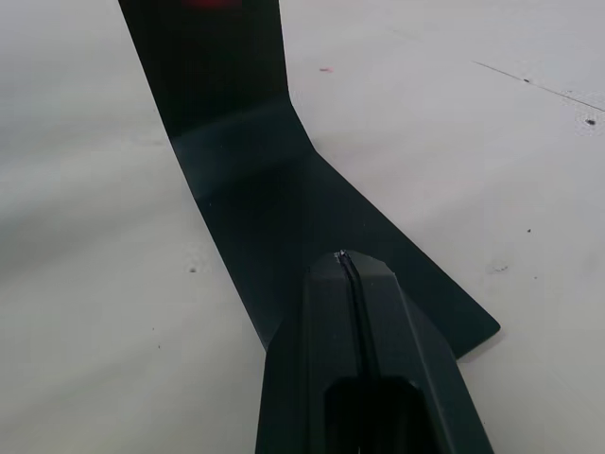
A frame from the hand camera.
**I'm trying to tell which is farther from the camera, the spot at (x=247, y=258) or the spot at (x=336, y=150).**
The spot at (x=336, y=150)

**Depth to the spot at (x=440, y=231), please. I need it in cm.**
About 12.9 cm

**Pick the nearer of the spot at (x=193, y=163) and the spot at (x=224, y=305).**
The spot at (x=224, y=305)

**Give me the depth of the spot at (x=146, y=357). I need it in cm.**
About 10.3 cm

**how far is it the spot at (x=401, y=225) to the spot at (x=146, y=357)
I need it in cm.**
About 9.1 cm

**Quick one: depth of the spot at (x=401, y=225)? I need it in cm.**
About 13.1 cm

